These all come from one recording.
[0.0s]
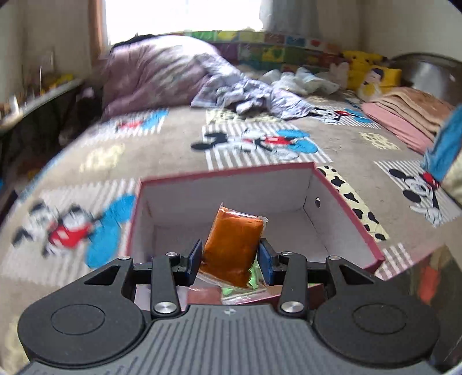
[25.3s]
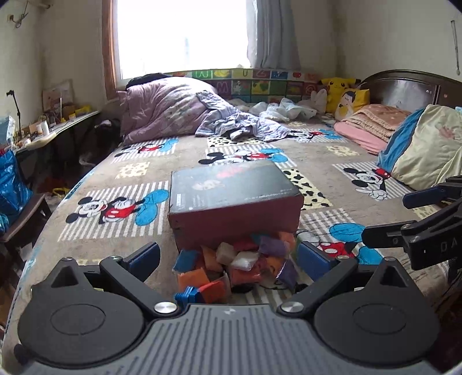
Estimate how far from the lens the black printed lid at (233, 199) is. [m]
0.446 m

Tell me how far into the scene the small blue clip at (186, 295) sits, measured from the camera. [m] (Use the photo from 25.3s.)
0.328 m

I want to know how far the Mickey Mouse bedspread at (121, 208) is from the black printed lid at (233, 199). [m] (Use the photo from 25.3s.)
0.394 m

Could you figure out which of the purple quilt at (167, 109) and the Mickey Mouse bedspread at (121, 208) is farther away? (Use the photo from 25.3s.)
the purple quilt

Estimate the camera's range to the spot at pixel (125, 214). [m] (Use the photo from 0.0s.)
0.401 m

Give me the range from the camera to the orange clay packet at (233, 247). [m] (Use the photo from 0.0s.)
0.137 m

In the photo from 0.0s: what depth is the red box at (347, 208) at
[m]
0.260 m

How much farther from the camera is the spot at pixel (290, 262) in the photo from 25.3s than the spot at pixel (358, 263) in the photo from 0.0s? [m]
0.159 m

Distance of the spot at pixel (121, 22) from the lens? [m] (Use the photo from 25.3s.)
1.327 m

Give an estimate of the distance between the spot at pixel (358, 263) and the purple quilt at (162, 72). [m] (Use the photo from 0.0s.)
1.102 m

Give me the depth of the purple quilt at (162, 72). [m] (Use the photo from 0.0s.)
0.928 m

